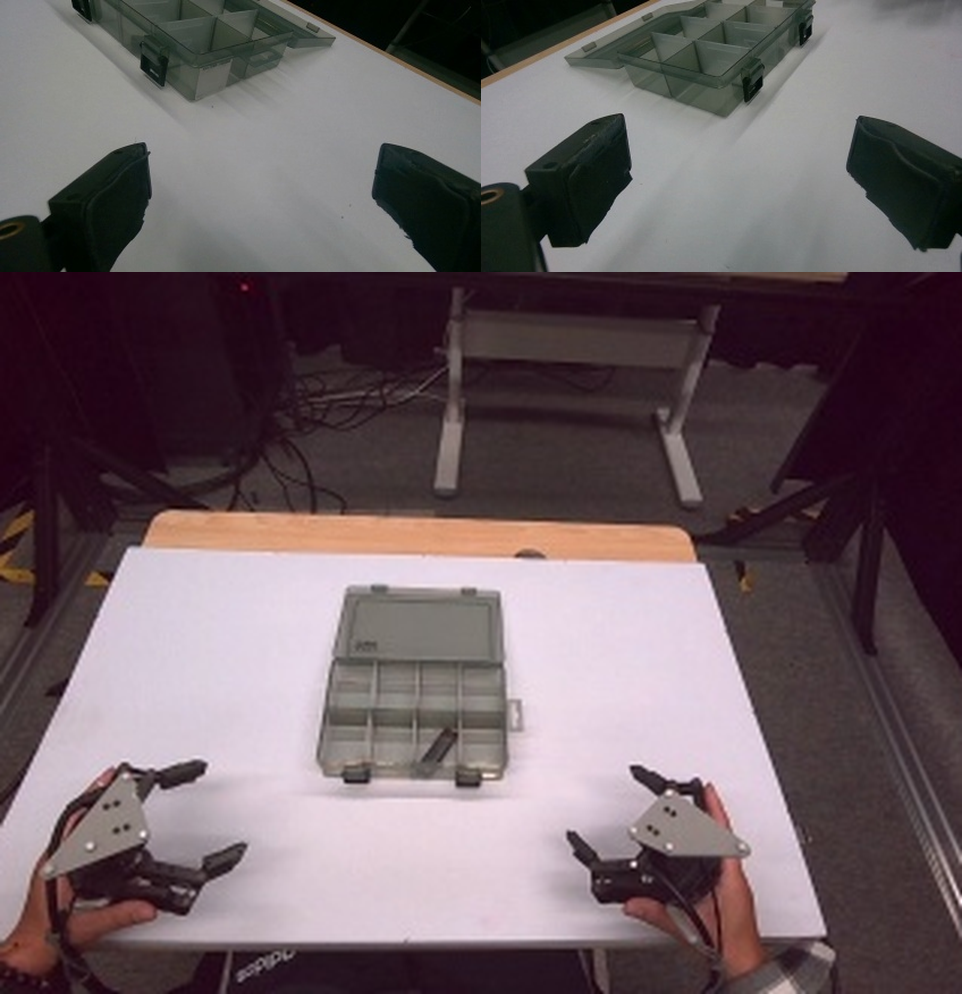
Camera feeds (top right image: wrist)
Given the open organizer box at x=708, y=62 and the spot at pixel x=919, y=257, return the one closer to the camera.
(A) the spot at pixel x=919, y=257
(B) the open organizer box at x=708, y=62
(A) the spot at pixel x=919, y=257
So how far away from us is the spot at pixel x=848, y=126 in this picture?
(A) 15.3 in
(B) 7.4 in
(B) 7.4 in
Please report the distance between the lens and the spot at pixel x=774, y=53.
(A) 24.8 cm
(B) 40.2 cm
(A) 24.8 cm
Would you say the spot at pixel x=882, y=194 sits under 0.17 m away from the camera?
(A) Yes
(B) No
(A) Yes
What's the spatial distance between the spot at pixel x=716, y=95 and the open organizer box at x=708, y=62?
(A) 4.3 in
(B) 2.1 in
(B) 2.1 in
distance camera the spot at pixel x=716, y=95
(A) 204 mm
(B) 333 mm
(A) 204 mm
